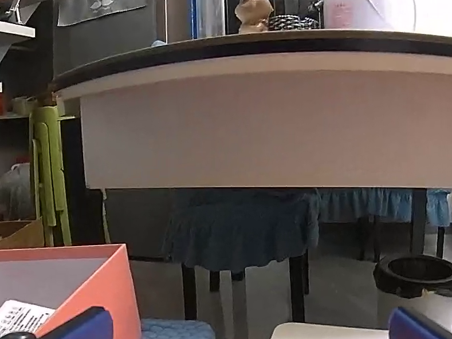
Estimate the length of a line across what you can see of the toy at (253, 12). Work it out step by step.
Real size ≈ 5.6 cm
Edges: (235, 14), (273, 11)
Apparent size = √((273 − 235)² + (14 − 11)²) = 38 px
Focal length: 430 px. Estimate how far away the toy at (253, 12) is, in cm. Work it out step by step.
Distance = focal length × real size ÷ apparent size = 430 × 5.6 ÷ 38 = 63.4 cm
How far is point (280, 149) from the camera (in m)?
0.565
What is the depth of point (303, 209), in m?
1.179
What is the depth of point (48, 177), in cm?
165.2
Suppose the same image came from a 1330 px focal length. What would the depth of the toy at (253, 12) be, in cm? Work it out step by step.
Distance = focal length × real size ÷ apparent size = 1330 × 5.6 ÷ 38 = 196.0 cm
